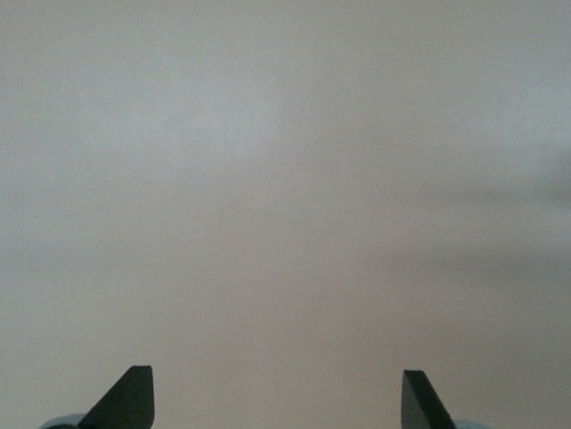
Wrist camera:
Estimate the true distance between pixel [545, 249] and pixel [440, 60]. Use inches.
11.8 inches
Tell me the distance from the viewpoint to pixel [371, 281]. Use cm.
61.3 centimeters
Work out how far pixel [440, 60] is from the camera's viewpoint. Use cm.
55.9 centimeters
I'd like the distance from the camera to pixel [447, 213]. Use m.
0.586 meters
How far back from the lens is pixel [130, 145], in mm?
630 millimeters
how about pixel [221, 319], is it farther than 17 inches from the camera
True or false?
true
